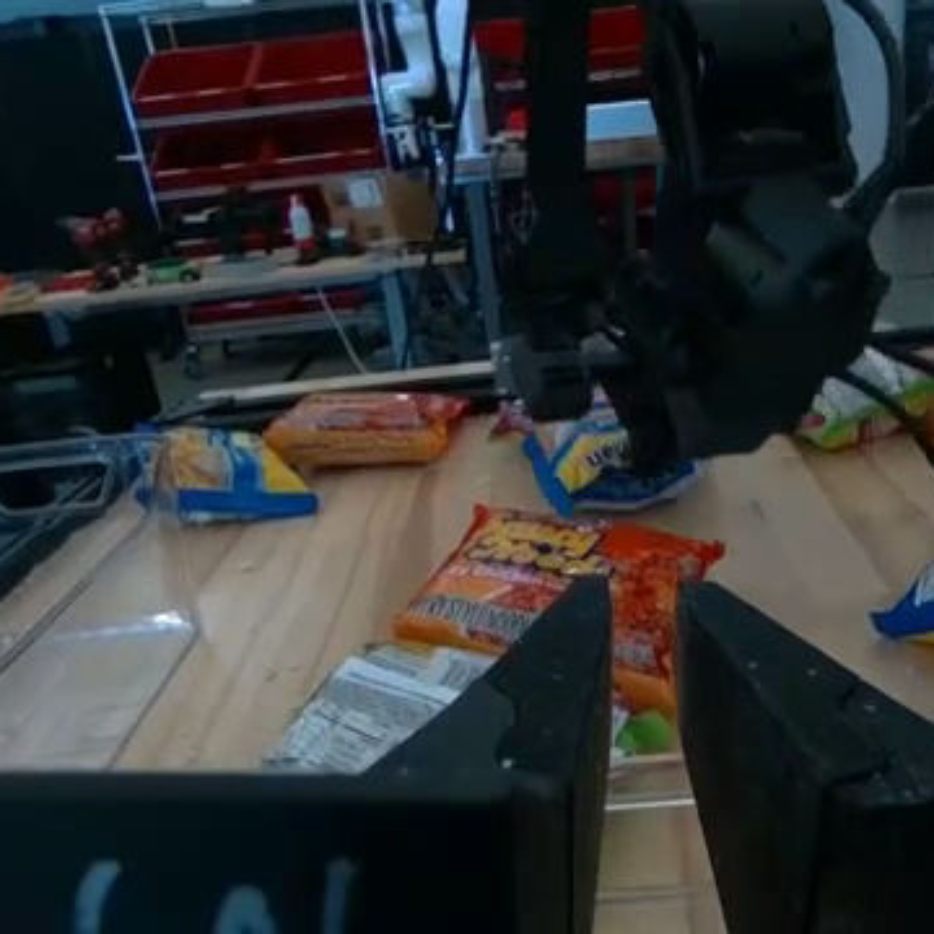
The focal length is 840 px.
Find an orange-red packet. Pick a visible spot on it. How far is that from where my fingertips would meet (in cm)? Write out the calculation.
Where the fingertips would meet: at (657, 621), depth ~ 11.0 cm
Orange-red packet: at (341, 426), depth ~ 66.3 cm
Forward = object depth - fingertip depth = 66.3 - 11.0 = 55.3 cm
Right of the fingertips ~ -19.8 cm
Down from the fingertips ~ -5.7 cm
Total distance = sqrt(forward**2 + right**2 + down**2) = sqrt(55.3**2 + (-19.8)**2 + (-5.7)**2) = 59.0 cm
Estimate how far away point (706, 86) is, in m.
0.339
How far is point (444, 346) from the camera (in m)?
3.282
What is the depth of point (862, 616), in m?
0.422
